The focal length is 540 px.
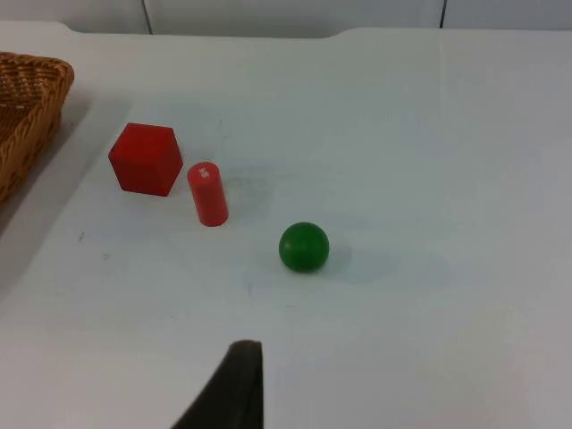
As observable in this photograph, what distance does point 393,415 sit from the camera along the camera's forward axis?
1.286 feet

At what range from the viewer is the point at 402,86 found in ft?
2.137

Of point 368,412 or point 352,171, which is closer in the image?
point 368,412

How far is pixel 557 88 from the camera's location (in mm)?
635

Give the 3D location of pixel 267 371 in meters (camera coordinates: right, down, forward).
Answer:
(-0.013, 0.108, 0.419)

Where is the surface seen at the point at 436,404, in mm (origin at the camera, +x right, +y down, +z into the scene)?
(109, 126, 396)

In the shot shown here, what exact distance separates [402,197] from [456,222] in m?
0.056

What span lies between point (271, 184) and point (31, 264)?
235mm

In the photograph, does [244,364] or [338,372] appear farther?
[338,372]

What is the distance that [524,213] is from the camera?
51.3cm

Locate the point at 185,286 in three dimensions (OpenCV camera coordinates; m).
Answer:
(-0.087, 0.049, 0.473)

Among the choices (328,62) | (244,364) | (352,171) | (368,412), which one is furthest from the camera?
(328,62)

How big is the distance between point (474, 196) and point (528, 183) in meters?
0.057

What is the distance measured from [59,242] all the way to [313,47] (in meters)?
0.406

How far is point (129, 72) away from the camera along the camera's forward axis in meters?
0.692

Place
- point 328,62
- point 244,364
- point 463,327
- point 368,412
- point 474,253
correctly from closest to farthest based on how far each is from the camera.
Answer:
point 244,364, point 368,412, point 463,327, point 474,253, point 328,62

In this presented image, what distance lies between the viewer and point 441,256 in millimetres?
483

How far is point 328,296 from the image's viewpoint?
18.12 inches

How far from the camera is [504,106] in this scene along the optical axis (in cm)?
61.8

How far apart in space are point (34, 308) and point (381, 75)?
464 mm

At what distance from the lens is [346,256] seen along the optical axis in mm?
488

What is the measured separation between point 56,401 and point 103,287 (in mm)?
104
